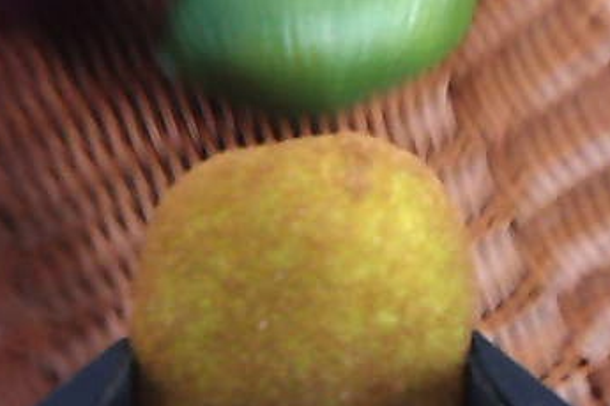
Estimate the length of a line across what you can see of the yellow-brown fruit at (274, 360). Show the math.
True span ≈ 4.5 cm
Edges: (138, 360), (465, 360)
Span in pixels = 465 − 138 = 327 px
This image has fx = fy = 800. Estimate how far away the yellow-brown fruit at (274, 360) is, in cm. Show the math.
Distance from the camera = focal length × true span / span in pixels = 800 × 4.5 / 327 = 11.0 cm
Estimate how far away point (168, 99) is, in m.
0.226
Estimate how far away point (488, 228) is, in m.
0.225
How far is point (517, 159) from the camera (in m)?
0.219
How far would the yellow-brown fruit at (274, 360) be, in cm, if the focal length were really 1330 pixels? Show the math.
Distance from the camera = focal length × true span / span in pixels = 1330 × 4.5 / 327 = 18.3 cm
